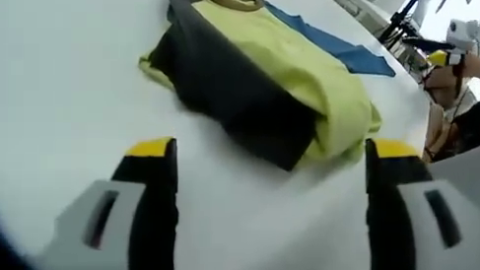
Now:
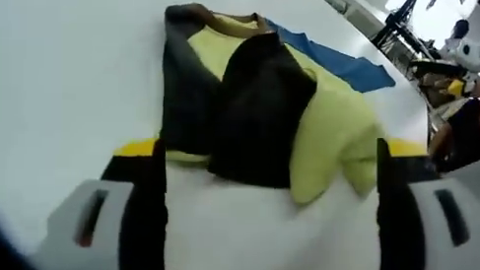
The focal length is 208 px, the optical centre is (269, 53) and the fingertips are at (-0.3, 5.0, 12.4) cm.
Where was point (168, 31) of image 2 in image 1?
out of view
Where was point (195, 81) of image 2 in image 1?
[193, 38]
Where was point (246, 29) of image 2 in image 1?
[242, 4]
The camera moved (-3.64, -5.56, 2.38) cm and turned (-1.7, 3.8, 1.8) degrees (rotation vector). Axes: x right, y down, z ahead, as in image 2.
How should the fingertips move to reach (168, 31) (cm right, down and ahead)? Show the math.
Same point in image 1: out of view, so can't triangulate
Depth ≈ 21.4 cm
Right of the camera ≈ -11.4 cm
Down from the camera ≈ -2.6 cm
Offset = (right, down, depth) − fingertips = (-11.4, -2.6, 21.4) − (-0.3, 5.0, 12.4) = (-11.1, -7.6, 9.0) cm
Would closing now pinch that exact spot? no
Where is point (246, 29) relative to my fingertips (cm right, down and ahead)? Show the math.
Same point in image 1: (242, 4)
Lens distortion: small
With the camera's turn undone = (242, 4) rotated by (1.7, -3.8, -1.8) degrees = (226, -2)
Shift in y = -2 − 29 = -31 px
Pixels from centre = -2 − 53 = -55 px
Depth = (focal length × move down − pixels from centre × move ahead) / shift = (208 × (-5.56) − (-55) × 2.38) / (-31) = (-1156.48 − (-130.9)) / (-31) = -1025.58 / (-31) = 33.1 cm
Right of the camera ≈ -3.6 cm
Down from the camera ≈ -4.0 cm
Offset = (right, down, depth) − fingertips = (-3.6, -4.0, 33.1) − (-0.3, 5.0, 12.4) = (-3.3, -9.0, 20.7) cm
Would closing now pinch that exact spot? no
